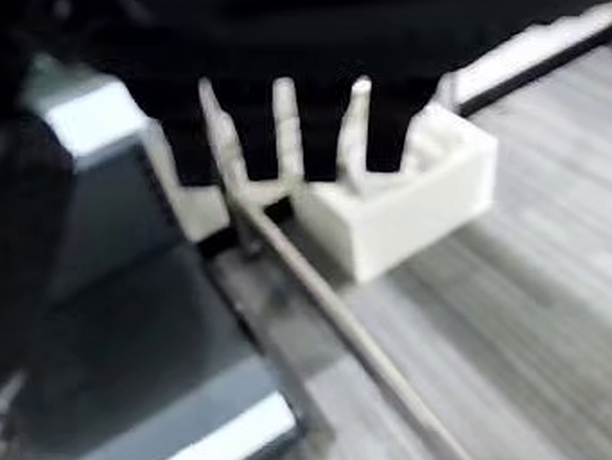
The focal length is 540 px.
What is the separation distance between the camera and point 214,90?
0.302ft

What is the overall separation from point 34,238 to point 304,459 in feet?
2.018

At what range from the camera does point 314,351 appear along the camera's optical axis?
72.6 cm

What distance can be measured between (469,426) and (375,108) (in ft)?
2.018

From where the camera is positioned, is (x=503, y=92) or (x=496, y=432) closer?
(x=496, y=432)

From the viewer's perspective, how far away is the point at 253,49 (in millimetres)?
64

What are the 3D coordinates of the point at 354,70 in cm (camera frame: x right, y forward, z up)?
(0.7, 6.9, 2.1)

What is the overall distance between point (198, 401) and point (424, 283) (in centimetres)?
36.3

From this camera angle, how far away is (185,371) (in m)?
0.606

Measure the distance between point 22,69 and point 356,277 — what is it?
0.723 m

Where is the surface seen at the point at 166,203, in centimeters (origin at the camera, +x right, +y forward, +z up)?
(-17.9, 70.7, 3.5)

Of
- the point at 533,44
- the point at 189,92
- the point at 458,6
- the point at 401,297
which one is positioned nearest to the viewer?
the point at 458,6

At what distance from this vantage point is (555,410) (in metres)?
0.629

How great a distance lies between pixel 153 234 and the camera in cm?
72.3

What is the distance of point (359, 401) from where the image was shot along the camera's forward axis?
0.668 meters

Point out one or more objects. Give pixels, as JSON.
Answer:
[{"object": "small white box", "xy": [404, 194]}]

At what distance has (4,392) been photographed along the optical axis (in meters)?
0.084

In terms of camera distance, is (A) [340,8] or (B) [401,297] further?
(B) [401,297]
